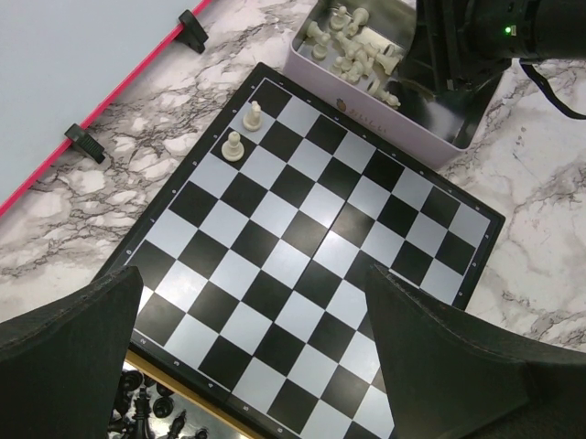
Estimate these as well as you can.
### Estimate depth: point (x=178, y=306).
31.6 cm

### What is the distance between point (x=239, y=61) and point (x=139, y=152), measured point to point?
13.8 cm

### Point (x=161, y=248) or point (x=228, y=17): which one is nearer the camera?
point (x=161, y=248)

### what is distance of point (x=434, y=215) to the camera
38.0 cm

